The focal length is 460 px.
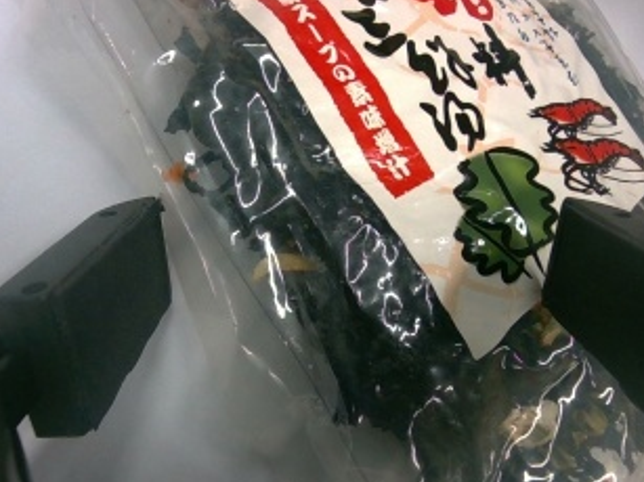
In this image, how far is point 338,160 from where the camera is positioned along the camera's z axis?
9.0 cm

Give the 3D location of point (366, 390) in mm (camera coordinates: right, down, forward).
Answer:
(8, 28, 84)

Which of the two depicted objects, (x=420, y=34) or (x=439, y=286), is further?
(x=420, y=34)

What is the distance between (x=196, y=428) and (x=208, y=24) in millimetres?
83

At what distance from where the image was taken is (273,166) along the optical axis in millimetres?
88

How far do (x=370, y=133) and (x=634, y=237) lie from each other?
5.1cm

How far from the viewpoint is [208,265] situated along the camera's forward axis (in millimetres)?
94

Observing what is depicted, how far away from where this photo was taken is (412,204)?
0.092 m

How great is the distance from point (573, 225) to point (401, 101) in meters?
0.044

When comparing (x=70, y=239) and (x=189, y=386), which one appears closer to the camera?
(x=70, y=239)

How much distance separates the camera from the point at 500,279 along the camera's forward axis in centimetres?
9.2

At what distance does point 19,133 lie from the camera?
0.312 feet

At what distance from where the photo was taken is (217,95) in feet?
0.291

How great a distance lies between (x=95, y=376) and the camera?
0.064 meters

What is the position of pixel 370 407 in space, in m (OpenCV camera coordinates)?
(0.009, 0.031, 0.084)

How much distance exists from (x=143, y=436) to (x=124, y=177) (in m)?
0.055

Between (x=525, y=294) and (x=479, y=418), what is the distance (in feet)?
0.088

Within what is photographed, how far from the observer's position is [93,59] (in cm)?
10.5

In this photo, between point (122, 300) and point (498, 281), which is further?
point (498, 281)

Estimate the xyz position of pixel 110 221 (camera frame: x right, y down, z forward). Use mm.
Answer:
(-36, -3, 77)

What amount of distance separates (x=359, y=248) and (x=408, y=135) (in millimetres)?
30
